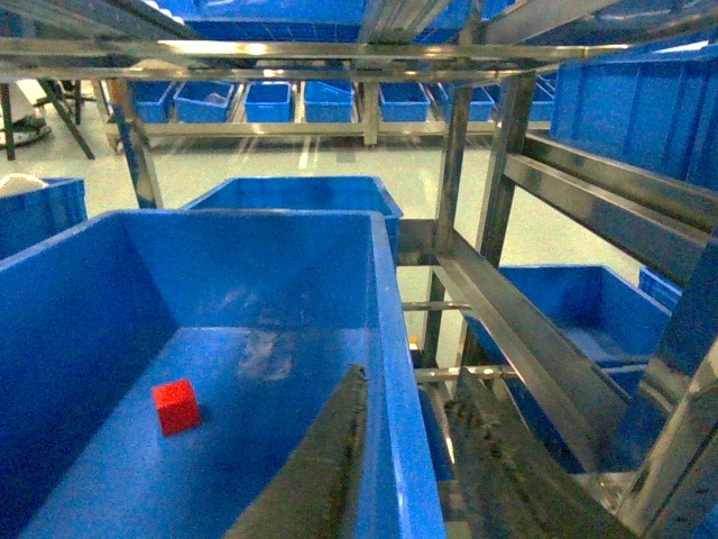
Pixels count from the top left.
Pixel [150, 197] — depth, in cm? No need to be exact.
~93 cm.
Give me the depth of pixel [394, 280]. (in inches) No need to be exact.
~15 in.
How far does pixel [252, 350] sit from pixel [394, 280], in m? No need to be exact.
~0.28 m.
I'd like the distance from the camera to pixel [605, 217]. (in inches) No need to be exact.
~22 in.
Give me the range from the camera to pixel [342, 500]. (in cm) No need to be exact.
~7 cm.
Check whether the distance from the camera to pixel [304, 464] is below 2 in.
No.
